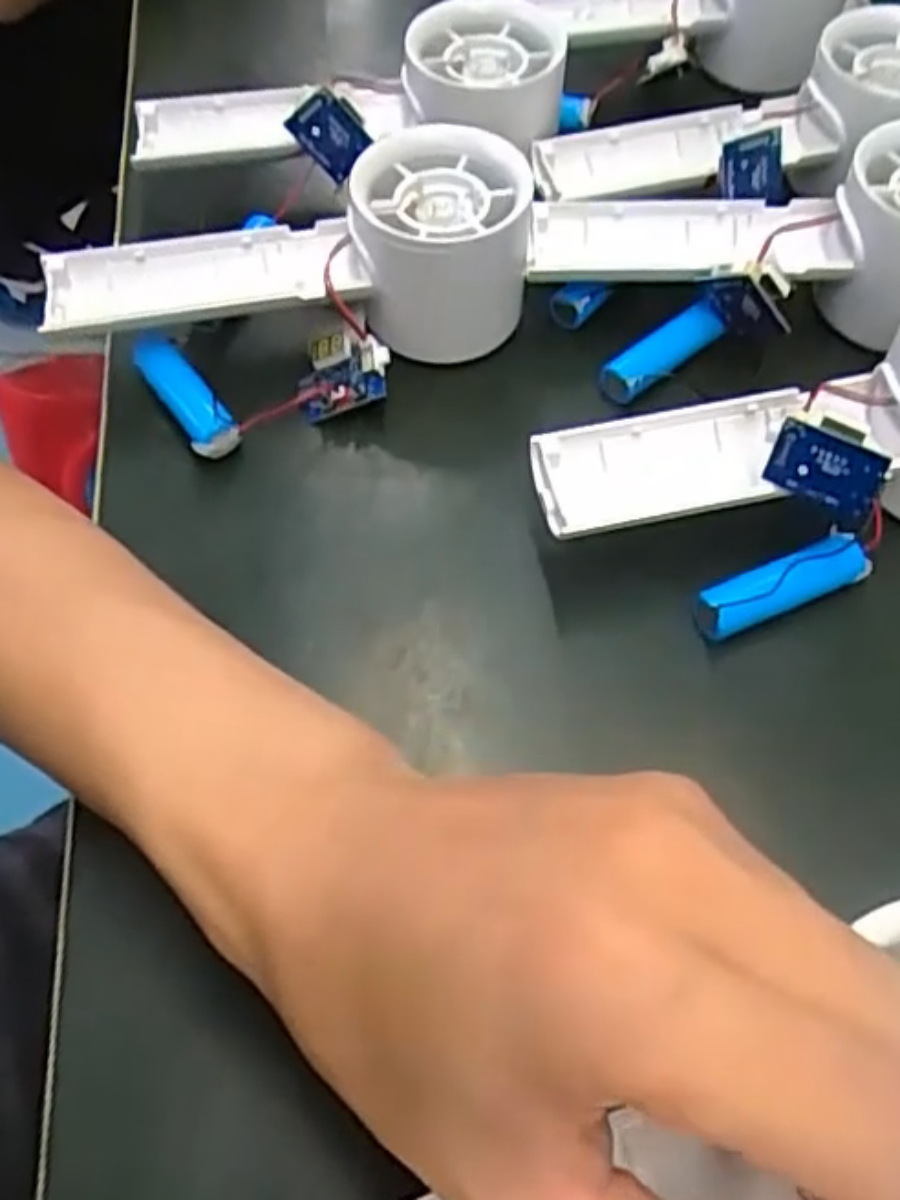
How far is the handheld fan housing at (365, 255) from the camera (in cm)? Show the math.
Edge pixels: (44, 258), (521, 291)
Physical size ≈ 16.0 cm
Apparent size = √((521 − 44)² + (291 − 258)²) = 478 px
Focal length ≈ 1040 px
Depth = focal length × physical size / apparent size = 1040 × 16.0 / 478 = 34.8 cm
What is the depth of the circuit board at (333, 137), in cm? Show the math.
Edge pixels: (301, 102), (358, 159)
Physical size ≈ 2.8 cm
Apparent size = √((358 − 301)² + (159 − 102)²) = 81 px
Depth = focal length × physical size / apparent size = 1040 × 2.8 / 81 = 36.0 cm
